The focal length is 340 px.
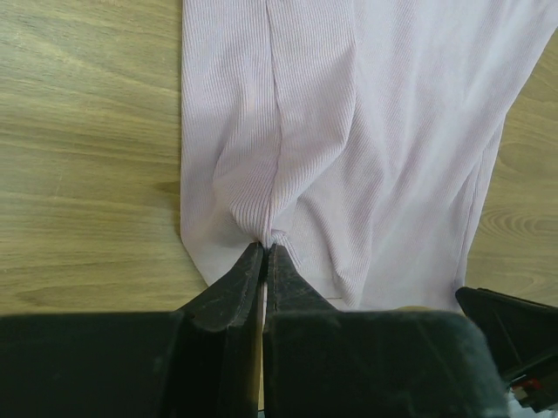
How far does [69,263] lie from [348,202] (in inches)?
7.27

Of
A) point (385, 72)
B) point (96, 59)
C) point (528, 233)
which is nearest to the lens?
point (96, 59)

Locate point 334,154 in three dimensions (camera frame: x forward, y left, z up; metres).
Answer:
(0.213, -0.033, 0.037)

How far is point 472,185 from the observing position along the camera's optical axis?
0.312m

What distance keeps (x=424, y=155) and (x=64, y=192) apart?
0.838 ft

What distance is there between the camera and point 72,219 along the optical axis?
7.18 inches

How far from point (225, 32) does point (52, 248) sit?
15.2cm

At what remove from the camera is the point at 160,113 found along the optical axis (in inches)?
7.38

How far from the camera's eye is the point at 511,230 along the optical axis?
38.2 centimetres

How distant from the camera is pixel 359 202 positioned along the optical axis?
0.258 meters

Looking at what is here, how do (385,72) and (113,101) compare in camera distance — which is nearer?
(113,101)

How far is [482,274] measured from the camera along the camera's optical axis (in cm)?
38.1

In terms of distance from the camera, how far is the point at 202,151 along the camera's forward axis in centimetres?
20.1

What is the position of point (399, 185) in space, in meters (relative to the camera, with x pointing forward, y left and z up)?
(0.277, -0.096, 0.024)

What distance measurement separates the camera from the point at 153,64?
179 millimetres

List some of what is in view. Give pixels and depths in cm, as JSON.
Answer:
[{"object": "fabric", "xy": [349, 131], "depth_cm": 22.4}]

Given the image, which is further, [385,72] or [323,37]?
[385,72]

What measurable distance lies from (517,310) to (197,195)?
0.811ft
